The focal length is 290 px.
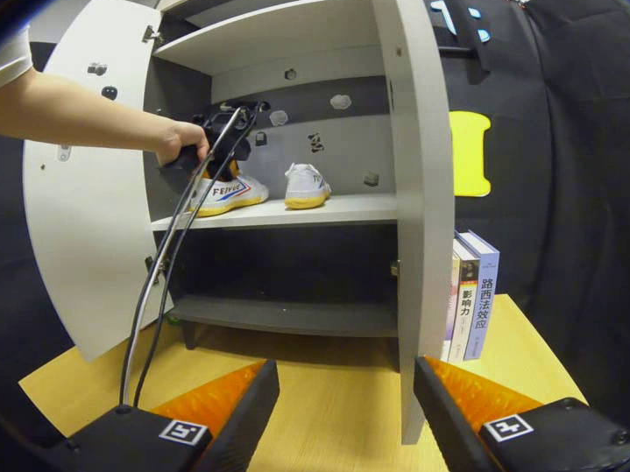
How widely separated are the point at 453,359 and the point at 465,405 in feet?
1.48

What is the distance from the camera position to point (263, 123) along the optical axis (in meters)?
0.65

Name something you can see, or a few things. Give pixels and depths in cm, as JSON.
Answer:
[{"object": "shoe cabinet", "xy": [297, 214], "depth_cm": 39.5}]

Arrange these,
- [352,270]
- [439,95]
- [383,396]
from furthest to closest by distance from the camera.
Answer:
[352,270] > [383,396] > [439,95]

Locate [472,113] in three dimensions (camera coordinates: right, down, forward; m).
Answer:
(0.465, -0.427, 0.668)

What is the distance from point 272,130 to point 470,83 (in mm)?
642

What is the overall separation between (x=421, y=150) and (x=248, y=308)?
49.0cm

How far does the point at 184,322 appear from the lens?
571mm

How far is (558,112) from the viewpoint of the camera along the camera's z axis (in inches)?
22.32

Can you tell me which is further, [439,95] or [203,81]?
[203,81]

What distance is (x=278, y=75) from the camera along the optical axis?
0.60 meters

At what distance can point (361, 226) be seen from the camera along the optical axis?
0.66m

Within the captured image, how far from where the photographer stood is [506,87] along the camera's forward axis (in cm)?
62.7

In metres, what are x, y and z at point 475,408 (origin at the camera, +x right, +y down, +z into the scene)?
(0.058, 0.074, 0.072)

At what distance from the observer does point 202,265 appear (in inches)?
26.49

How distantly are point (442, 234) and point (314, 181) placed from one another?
0.33m

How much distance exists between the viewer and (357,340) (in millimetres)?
561

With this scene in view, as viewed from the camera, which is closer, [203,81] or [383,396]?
[383,396]
